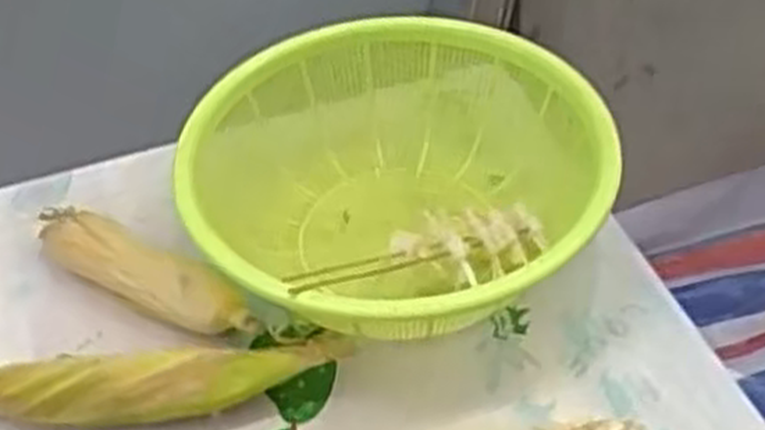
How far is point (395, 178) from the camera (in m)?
0.734
